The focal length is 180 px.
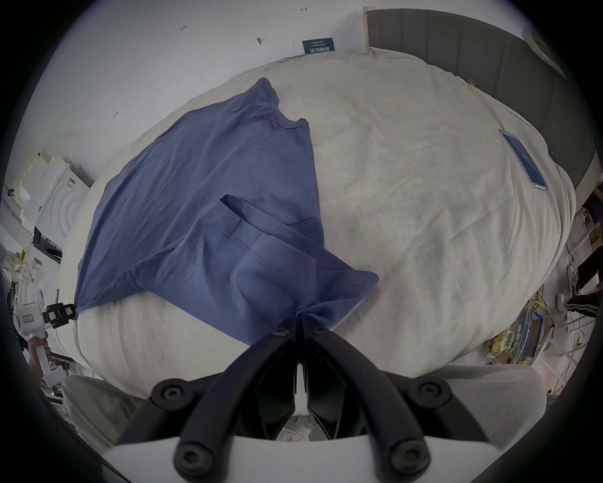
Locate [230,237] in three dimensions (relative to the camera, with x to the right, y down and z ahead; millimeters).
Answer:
(-68, -4, 161)

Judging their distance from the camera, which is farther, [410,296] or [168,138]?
[168,138]

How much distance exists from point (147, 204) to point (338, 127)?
0.338 metres

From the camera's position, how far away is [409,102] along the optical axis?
217mm

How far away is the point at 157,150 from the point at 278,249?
1.470 ft

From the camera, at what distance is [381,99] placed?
8.97 inches

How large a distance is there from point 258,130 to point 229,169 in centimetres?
7.9

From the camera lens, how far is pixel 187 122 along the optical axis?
1.042 ft

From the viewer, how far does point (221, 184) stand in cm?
20.2

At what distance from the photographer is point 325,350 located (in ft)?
0.225

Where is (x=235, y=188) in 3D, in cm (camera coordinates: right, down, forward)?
(-7.7, -6.2, 19.2)

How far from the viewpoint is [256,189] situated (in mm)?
183

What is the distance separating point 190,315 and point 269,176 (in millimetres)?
176

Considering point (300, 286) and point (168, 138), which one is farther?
point (168, 138)

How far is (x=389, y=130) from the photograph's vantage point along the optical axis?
0.624 ft

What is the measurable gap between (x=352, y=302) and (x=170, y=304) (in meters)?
0.203

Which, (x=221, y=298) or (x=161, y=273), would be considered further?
(x=161, y=273)

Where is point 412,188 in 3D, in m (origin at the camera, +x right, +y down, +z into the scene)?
(0.109, -0.052, 0.149)

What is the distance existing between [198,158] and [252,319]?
0.260 m

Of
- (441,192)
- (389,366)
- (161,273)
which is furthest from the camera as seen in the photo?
(161,273)

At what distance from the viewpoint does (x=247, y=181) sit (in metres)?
0.192

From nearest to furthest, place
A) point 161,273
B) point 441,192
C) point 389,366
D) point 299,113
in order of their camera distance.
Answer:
point 389,366, point 441,192, point 161,273, point 299,113

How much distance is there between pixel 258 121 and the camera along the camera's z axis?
237 millimetres
